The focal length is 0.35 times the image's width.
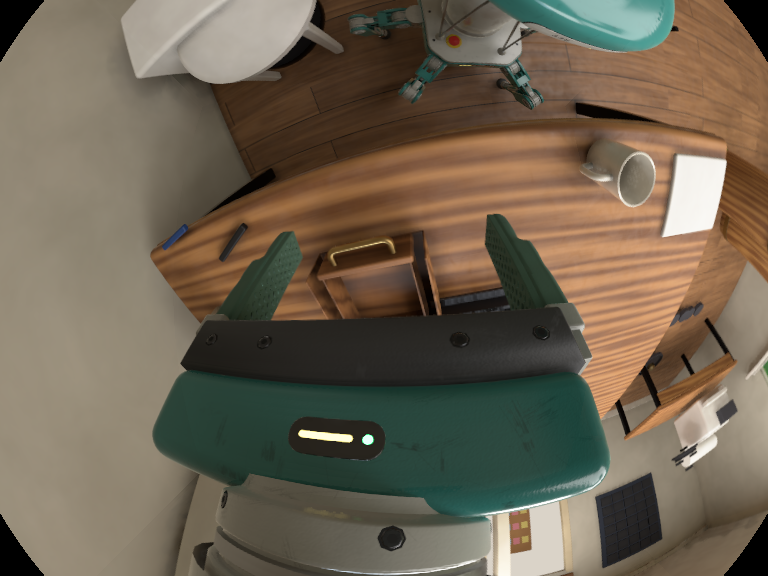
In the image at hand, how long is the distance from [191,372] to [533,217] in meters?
0.494

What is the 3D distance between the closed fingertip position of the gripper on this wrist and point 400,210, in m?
0.297

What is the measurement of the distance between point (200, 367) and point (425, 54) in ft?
3.803

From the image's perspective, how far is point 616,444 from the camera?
93.29 inches

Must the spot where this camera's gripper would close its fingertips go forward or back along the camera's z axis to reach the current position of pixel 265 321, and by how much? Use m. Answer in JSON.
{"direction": "back", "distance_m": 0.077}

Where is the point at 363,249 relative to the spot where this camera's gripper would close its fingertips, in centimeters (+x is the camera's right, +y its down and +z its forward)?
(-3.7, -3.4, 29.5)

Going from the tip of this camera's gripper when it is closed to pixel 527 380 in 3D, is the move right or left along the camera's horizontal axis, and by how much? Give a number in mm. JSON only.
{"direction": "right", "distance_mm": 28}

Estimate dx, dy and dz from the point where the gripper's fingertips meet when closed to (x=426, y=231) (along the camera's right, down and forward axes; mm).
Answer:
(70, -67, 300)

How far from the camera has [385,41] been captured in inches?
28.24

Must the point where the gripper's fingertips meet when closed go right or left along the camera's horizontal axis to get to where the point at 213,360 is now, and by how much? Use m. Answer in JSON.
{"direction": "left", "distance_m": 0.051}

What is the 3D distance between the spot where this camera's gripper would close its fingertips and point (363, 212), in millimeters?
304

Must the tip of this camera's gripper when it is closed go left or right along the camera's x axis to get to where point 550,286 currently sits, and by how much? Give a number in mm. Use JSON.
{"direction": "right", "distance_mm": 58}

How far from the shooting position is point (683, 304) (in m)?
1.368

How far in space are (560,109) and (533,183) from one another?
888 mm

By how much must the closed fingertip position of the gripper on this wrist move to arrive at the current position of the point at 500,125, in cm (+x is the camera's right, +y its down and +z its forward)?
(17.7, -22.1, 18.5)

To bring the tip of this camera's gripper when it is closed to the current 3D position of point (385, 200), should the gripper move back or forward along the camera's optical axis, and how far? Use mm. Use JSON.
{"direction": "forward", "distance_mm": 269}

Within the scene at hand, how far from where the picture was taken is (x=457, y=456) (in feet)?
0.127

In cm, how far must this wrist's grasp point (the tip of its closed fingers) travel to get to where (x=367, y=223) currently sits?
31.1

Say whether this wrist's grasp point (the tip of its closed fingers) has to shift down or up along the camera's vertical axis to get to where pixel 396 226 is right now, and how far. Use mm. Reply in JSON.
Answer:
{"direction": "up", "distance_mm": 75}

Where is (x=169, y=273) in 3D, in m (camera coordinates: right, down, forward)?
(-0.578, -0.039, 0.562)
